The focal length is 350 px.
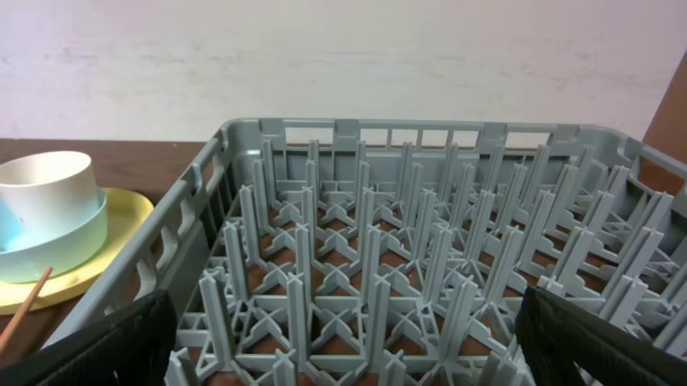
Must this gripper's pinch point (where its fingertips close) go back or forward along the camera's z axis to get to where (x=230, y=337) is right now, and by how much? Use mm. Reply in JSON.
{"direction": "forward", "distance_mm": 149}

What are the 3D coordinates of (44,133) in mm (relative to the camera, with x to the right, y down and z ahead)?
(-515, -101, 600)

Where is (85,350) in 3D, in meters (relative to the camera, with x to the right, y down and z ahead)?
(-0.048, 0.030, 0.064)

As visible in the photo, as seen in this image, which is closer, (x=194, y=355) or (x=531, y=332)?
(x=531, y=332)

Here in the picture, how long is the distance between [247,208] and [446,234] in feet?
0.585

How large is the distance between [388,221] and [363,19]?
30.8 centimetres

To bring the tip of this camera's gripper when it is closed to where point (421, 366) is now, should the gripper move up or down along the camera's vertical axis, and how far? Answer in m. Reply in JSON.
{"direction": "down", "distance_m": 0.090}

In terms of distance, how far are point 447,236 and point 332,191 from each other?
0.205 meters

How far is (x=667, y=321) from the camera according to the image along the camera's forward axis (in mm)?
293

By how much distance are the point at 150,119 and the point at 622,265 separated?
66.1 centimetres

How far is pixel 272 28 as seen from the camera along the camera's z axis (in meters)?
0.516

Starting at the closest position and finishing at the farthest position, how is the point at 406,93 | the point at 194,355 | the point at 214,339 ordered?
1. the point at 214,339
2. the point at 194,355
3. the point at 406,93

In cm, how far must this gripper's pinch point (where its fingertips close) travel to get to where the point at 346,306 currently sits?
20.7

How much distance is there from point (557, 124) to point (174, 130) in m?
0.582

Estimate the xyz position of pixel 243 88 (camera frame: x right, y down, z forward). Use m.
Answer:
(-0.157, -0.167, 0.561)

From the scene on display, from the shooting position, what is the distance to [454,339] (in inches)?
9.53

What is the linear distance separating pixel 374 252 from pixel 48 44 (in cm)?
60.4

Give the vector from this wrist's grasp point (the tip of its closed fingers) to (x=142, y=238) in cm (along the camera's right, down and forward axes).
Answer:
(-13.0, -0.4, 13.3)

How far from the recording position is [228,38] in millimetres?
524

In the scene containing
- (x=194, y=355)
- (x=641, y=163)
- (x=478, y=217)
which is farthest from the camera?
(x=641, y=163)

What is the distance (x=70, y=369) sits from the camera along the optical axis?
6.1 cm

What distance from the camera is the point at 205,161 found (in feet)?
1.105

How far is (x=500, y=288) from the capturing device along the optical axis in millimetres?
293

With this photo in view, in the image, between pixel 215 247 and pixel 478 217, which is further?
pixel 215 247

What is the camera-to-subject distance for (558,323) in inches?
3.00

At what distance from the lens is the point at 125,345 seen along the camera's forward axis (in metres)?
0.075

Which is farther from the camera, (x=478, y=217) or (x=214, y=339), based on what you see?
(x=478, y=217)
